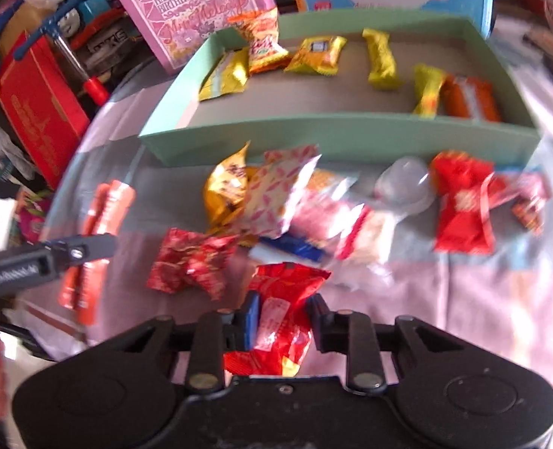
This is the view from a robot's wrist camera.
Q: For this image, determine the depth of the surface at (168,172).
A: 30.4 centimeters
Q: Range to the red packet near (284,307)?
A: 12.6 centimeters
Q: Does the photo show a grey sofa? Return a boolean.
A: false
Q: farther from camera: the surface at (484,72) than the surface at (512,130)? Return a boolean.
A: true
